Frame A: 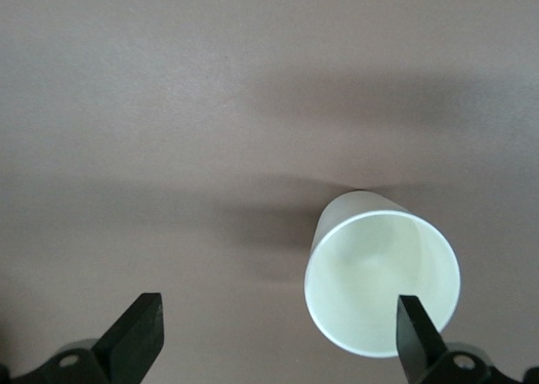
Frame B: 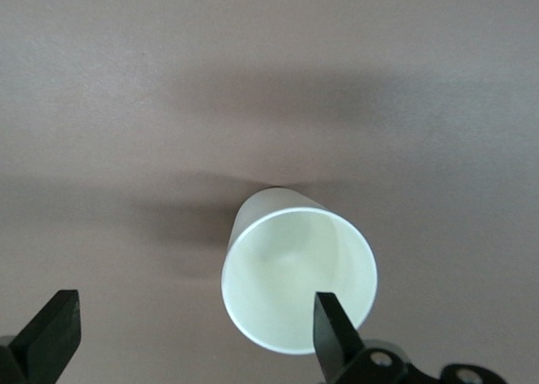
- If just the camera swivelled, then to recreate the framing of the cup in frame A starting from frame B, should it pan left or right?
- Left
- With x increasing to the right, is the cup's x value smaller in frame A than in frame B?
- No
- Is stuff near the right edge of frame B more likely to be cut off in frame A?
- Yes
